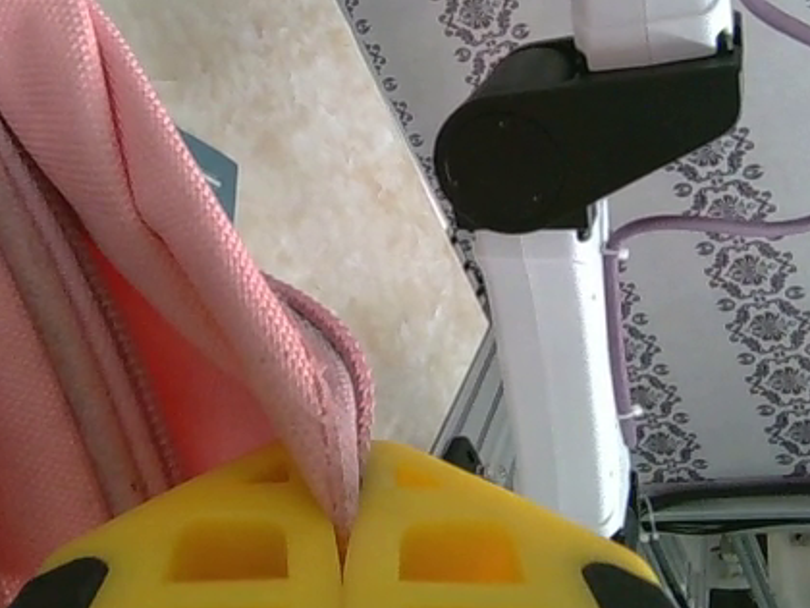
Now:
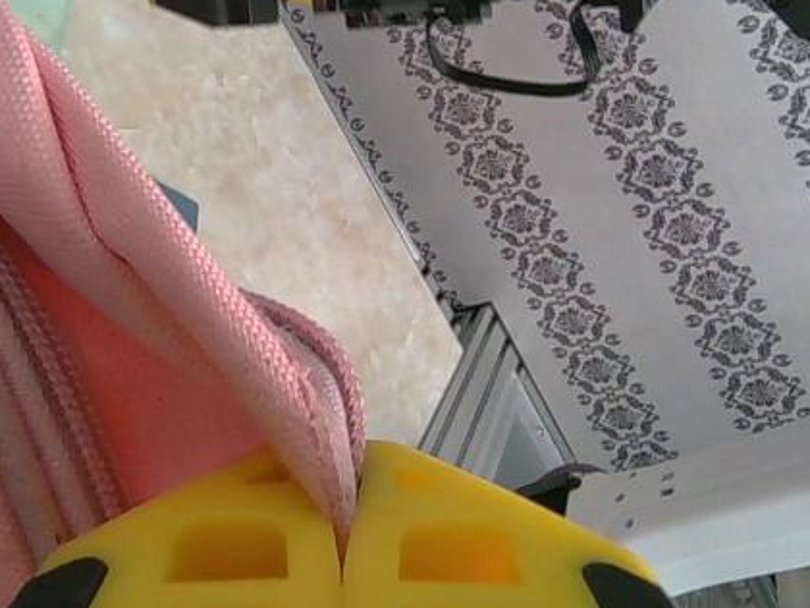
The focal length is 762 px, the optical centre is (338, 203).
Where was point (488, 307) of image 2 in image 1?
hidden
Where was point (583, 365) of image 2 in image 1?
hidden
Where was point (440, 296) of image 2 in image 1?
[467, 266]
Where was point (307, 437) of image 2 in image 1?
moved
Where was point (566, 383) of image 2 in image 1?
hidden
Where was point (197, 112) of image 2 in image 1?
[236, 66]
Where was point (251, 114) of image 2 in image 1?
[290, 70]
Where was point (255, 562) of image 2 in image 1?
on the gripper
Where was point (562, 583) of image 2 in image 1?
on the gripper
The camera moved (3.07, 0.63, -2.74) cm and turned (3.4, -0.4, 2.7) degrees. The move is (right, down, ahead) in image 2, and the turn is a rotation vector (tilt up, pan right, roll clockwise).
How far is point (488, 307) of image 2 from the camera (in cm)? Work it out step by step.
Same point in image 1: hidden, so can't triangulate
Depth by eye ≈ 77.6 cm
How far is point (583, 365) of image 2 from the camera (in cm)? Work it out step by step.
Same point in image 1: hidden, so can't triangulate
Depth by eye ≈ 76.4 cm
